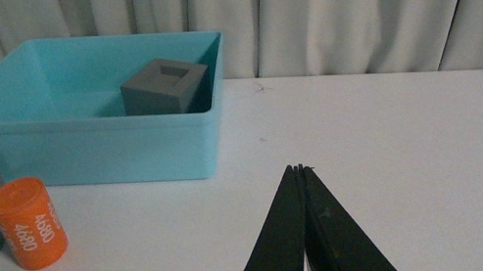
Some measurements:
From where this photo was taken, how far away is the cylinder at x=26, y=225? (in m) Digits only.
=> 0.349
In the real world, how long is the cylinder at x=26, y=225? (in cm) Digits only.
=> 9.3
